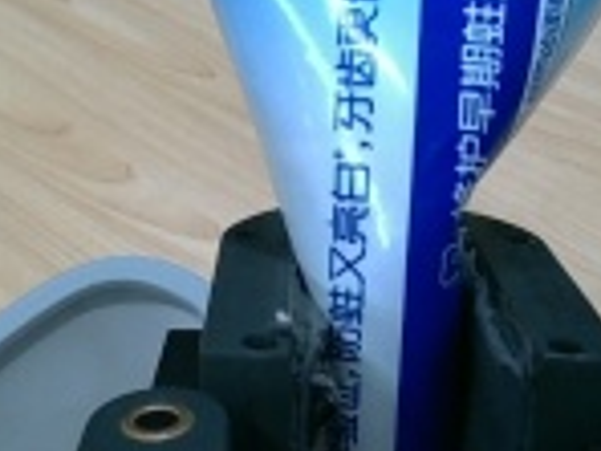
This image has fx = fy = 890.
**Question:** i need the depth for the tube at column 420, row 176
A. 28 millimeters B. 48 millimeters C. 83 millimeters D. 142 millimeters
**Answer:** C.

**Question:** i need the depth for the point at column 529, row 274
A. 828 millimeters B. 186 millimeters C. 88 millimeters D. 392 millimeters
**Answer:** C.

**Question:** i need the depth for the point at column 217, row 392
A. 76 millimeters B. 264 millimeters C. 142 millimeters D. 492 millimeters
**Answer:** A.

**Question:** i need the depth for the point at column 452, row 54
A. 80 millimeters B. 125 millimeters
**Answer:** A.

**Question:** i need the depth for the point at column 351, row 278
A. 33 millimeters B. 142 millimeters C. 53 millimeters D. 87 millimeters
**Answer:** D.

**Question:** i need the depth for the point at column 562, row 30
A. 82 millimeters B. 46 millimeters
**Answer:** A.

